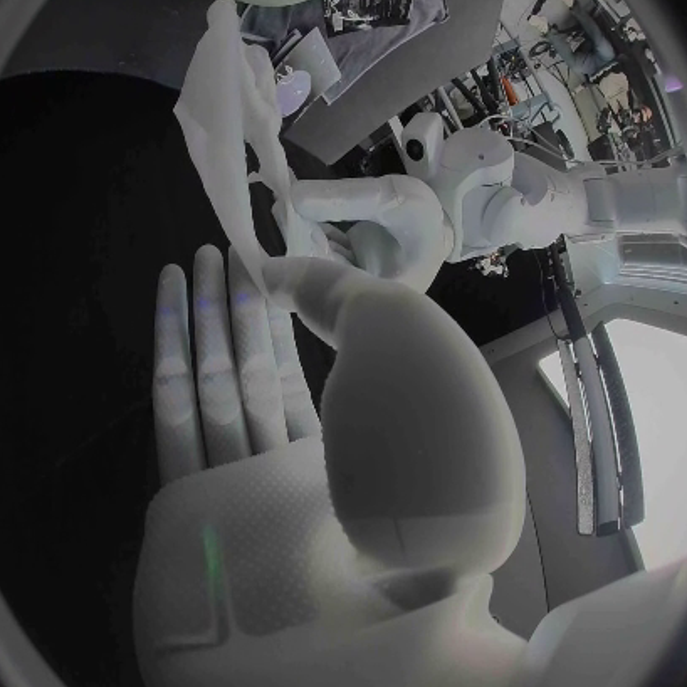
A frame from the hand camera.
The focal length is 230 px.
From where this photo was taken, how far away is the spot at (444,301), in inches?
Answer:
Roughly 96.2 in.
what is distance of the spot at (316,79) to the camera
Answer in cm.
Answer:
31.2 cm or so.
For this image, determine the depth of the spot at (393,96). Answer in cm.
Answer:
Somewhere near 45.5 cm.
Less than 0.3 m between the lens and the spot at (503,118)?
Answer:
No
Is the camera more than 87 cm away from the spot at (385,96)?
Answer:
No
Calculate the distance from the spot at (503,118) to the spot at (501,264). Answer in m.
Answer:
Close to 1.468 m.
